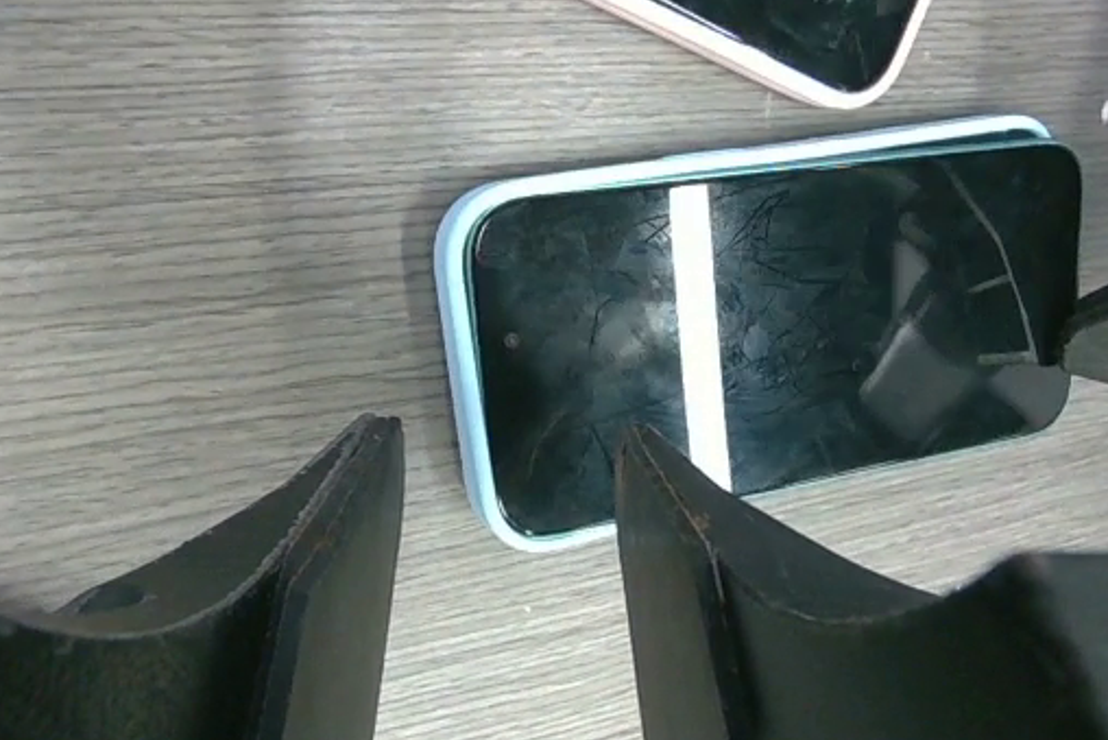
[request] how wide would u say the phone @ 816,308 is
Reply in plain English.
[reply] Probably around 7.6 centimetres.
